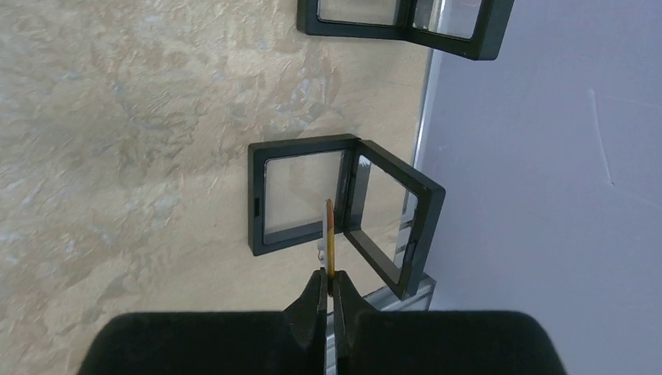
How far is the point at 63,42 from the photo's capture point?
0.421 ft

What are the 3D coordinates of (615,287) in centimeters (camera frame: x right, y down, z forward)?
(17.8, 6.2, 20.9)

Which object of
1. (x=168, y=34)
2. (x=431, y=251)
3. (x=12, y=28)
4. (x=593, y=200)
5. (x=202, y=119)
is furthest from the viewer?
(x=431, y=251)

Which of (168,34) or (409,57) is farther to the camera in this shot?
(409,57)

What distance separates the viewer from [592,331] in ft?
0.745

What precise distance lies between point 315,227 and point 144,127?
11.9cm

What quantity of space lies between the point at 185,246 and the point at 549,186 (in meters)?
0.237

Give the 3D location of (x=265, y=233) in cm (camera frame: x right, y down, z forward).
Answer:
(-4.1, 2.8, 21.3)

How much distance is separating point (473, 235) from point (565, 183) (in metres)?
0.092

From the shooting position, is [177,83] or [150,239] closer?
[177,83]

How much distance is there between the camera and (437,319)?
3.3cm

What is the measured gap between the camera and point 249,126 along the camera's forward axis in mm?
183

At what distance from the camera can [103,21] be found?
0.132 metres

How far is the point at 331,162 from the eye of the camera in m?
0.217

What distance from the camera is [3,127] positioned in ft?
0.425

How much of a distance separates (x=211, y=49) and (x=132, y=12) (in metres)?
0.033

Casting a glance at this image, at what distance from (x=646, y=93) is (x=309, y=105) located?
0.179 m

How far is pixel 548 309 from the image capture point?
0.253 meters

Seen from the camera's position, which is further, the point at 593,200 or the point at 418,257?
the point at 593,200

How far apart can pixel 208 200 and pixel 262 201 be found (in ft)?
0.094

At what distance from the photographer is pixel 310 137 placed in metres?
0.208

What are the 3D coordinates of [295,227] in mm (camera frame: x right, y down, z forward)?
(-23, 26, 224)

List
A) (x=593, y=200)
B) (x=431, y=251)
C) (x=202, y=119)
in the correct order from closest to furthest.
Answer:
(x=202, y=119) → (x=593, y=200) → (x=431, y=251)
